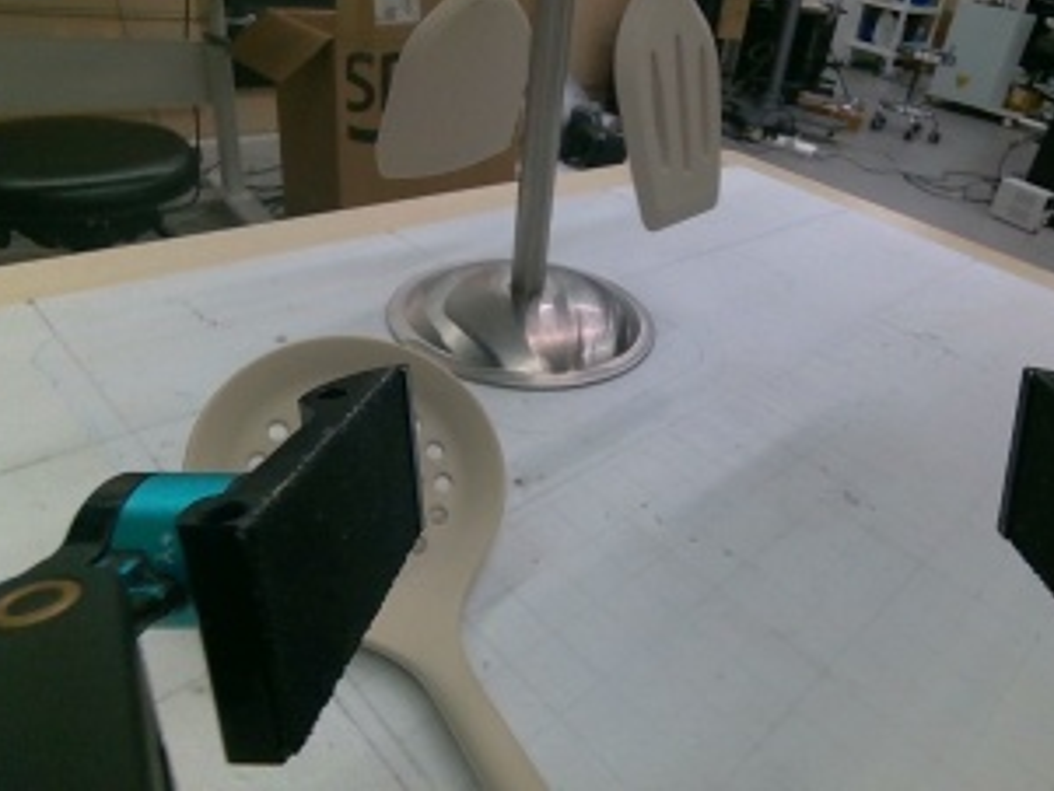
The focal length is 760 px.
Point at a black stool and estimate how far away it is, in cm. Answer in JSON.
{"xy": [68, 180], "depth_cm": 98.2}
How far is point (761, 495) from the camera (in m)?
0.333
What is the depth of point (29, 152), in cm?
102.6
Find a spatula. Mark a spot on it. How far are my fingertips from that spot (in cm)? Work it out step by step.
Where the fingertips would meet: pixel (702, 420), depth ≈ 11.4 cm
Spatula: pixel (453, 103), depth ≈ 33.3 cm
Ahead = object depth - fingertip depth = 33.3 - 11.4 = 21.9 cm
Right of the fingertips ≈ -9.1 cm
Down from the fingertips ≈ -12.5 cm
Distance = √(ahead² + right² + down²) = √(21.9² + (-9.1)² + (-12.5)²) = 26.8 cm
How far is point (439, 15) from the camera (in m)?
0.319
